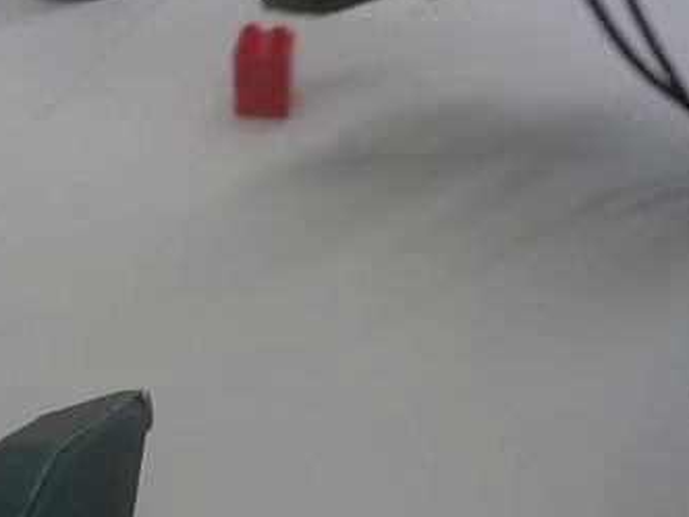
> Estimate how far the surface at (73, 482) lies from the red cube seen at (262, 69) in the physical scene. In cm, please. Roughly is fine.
Roughly 38cm in a straight line.
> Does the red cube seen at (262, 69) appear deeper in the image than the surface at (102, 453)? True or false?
True.
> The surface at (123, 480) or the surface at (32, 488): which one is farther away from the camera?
The more distant is the surface at (123, 480).
